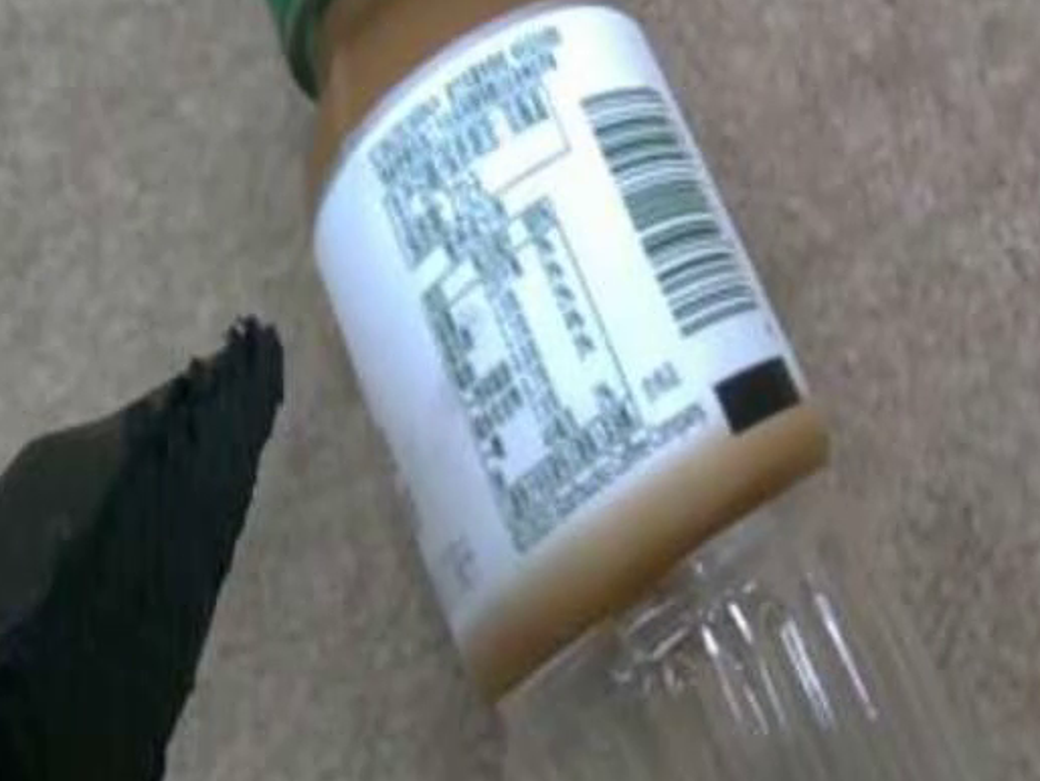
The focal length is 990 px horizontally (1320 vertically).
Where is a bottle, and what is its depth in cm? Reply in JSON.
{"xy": [514, 65], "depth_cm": 11.8}
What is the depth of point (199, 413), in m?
0.104
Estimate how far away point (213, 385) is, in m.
0.108
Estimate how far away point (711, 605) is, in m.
0.117
